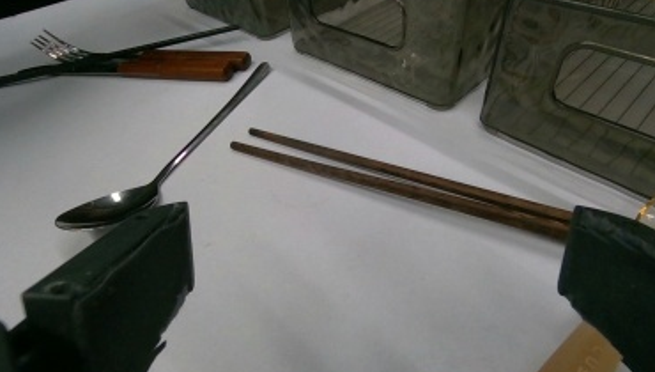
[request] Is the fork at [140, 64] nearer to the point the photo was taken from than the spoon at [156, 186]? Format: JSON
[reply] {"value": false}
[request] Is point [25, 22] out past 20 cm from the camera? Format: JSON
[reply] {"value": true}
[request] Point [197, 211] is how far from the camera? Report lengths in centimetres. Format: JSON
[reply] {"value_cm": 20.2}
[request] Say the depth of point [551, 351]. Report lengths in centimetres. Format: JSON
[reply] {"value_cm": 13.3}
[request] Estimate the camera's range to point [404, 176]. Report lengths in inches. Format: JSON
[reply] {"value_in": 7.8}
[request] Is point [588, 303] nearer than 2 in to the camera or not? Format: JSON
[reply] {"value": false}
